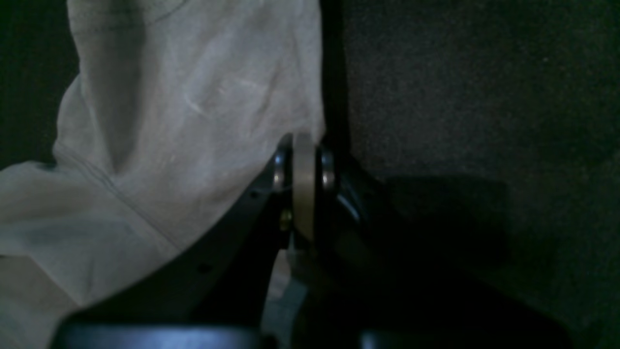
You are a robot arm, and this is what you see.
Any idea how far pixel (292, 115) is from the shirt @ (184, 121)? 0.057 meters
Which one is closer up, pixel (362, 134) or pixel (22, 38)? pixel (362, 134)
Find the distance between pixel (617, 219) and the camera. 0.092 meters
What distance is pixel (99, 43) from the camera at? 0.134 meters
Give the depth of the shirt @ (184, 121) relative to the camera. 0.134 meters
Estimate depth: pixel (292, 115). 0.121 meters
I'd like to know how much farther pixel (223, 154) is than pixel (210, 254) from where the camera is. 0.069 meters
